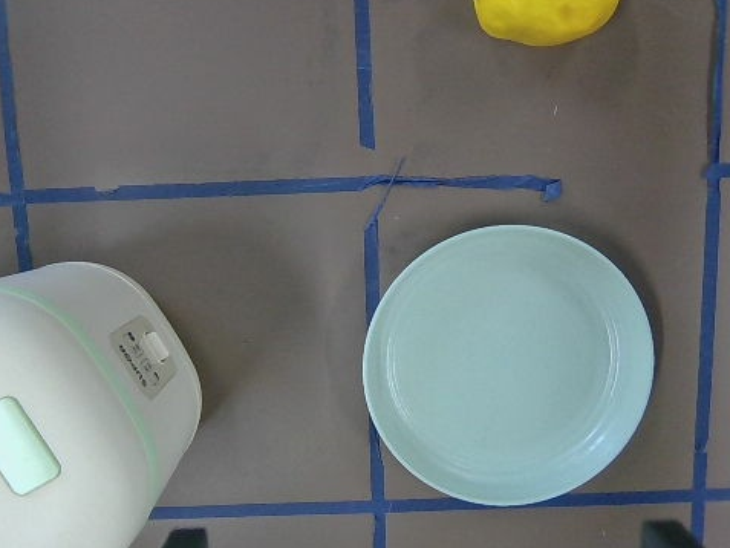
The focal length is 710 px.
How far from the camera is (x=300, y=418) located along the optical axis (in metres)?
0.521

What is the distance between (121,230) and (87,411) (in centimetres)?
19.2

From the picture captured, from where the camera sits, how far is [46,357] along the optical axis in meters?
0.337

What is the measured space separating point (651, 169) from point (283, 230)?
0.259m

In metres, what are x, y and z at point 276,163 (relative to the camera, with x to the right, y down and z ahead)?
(-0.061, -0.077, 0.492)

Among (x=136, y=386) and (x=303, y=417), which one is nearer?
(x=136, y=386)

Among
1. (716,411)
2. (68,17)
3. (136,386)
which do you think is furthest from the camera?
(716,411)

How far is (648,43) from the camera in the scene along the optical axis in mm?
474

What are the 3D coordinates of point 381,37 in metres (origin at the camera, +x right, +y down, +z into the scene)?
(0.011, -0.159, 0.477)

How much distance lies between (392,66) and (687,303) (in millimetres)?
268

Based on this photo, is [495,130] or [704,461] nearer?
[495,130]

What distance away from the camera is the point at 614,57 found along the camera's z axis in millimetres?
476

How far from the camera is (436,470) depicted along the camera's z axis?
1.657ft

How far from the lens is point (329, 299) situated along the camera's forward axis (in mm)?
507

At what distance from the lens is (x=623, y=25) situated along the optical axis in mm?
473

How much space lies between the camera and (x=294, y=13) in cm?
47.5

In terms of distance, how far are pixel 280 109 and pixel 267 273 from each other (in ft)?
0.375

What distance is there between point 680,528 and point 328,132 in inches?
15.28

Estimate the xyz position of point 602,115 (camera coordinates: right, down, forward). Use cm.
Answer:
(16.2, -10.8, 48.2)

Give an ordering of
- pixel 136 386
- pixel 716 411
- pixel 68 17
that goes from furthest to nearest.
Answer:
pixel 716 411 → pixel 68 17 → pixel 136 386

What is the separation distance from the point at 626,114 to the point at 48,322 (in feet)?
1.259

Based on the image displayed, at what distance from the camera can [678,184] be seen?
489mm
